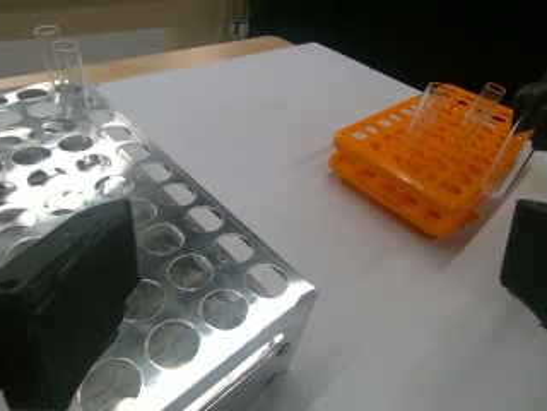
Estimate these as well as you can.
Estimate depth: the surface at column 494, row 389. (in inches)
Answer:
about 8.6 in
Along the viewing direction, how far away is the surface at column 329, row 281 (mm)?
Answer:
about 262 mm
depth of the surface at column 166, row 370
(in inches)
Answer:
about 5.1 in
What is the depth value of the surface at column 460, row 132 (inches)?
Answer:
about 14.3 in
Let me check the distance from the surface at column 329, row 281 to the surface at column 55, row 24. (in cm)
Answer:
about 156.1 cm
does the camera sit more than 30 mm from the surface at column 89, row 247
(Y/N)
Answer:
Y
